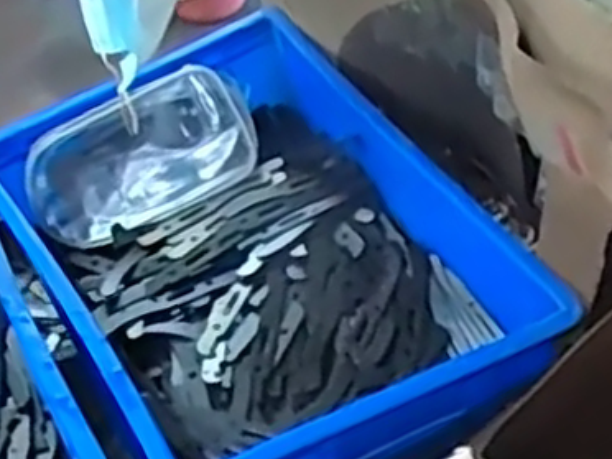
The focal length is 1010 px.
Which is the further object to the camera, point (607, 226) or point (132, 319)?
point (132, 319)

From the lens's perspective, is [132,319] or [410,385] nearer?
[410,385]

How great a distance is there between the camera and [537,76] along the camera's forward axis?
0.597 m

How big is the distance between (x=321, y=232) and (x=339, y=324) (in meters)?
0.088

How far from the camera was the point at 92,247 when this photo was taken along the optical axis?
853 mm

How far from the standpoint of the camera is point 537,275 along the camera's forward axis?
70.3cm

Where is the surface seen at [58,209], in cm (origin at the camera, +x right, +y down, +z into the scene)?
(-21.1, -1.7, 86.0)

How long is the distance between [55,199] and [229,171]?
150 mm

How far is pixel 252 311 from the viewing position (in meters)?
0.784

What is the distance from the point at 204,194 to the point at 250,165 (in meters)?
0.048

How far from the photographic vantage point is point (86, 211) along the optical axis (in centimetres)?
85.5

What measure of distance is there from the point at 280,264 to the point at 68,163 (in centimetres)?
20.3

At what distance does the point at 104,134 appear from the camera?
33.38 inches

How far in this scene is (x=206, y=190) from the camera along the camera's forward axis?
0.857 metres

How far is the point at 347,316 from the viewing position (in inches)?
30.39

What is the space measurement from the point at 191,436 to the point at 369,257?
0.201 m

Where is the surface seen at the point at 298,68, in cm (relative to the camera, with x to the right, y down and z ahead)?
(-0.7, -14.5, 90.4)

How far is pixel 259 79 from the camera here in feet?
2.974

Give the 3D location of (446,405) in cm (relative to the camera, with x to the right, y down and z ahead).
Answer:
(9.1, 11.4, 65.9)

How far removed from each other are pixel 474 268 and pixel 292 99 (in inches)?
10.03
